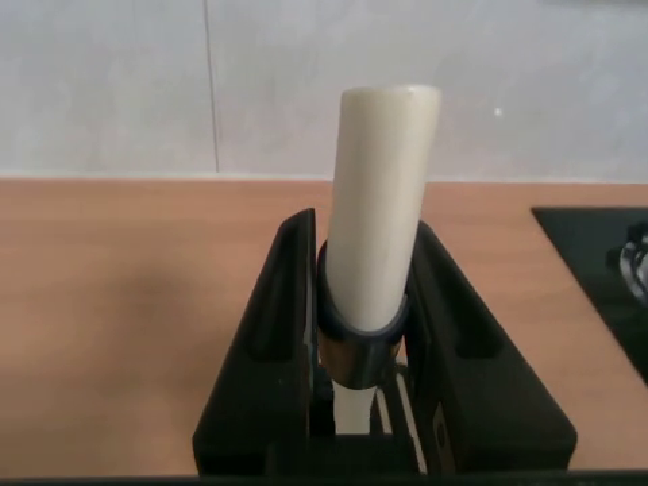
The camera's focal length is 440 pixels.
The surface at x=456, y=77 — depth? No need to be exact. 61 cm or so.
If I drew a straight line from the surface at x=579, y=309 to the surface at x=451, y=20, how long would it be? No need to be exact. I'd say 41 cm.
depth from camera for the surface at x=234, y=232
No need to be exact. Around 58 cm.
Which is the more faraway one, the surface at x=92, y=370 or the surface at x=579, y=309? The surface at x=579, y=309, I'd say.
